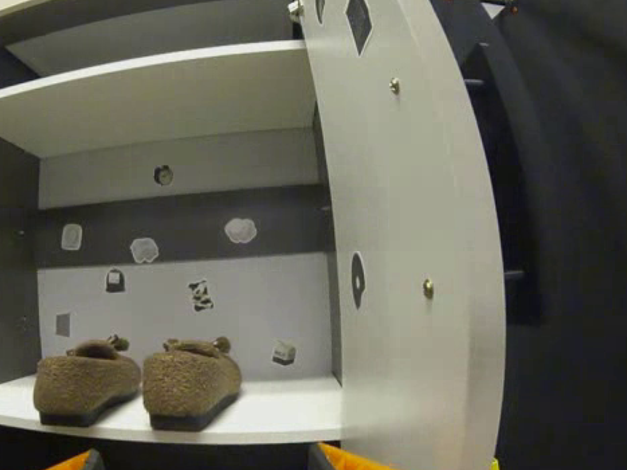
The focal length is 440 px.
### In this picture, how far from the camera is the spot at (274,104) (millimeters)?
I'd estimate 612 millimeters.

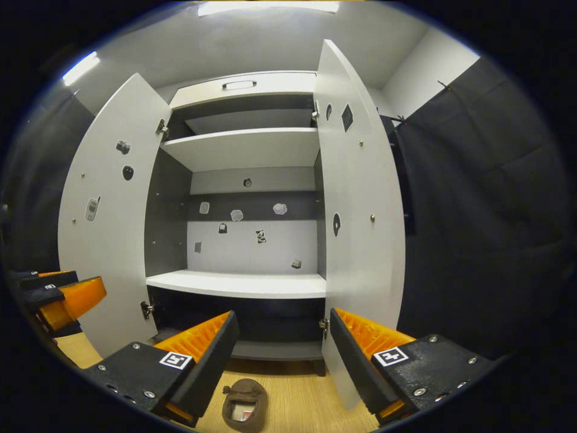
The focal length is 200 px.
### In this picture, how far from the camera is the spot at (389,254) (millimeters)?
I'd estimate 154 millimeters.

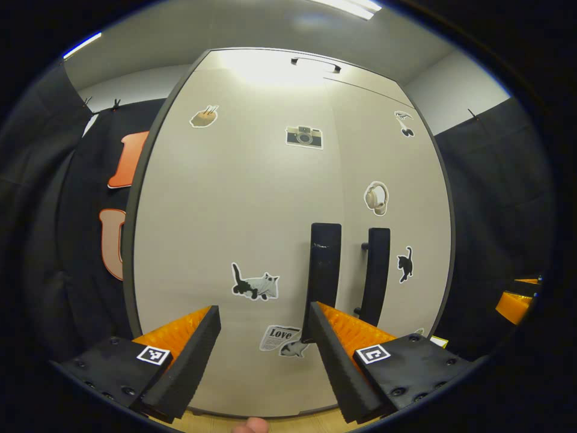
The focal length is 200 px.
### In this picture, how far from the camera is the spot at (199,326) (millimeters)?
I'd estimate 102 millimeters.

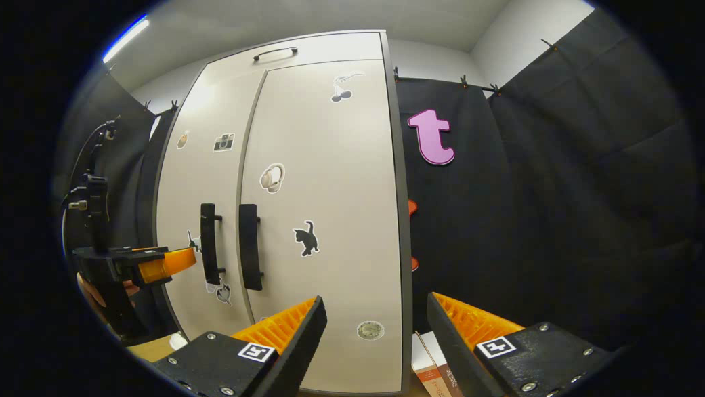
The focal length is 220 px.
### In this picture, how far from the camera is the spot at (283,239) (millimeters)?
I'd estimate 302 millimeters.

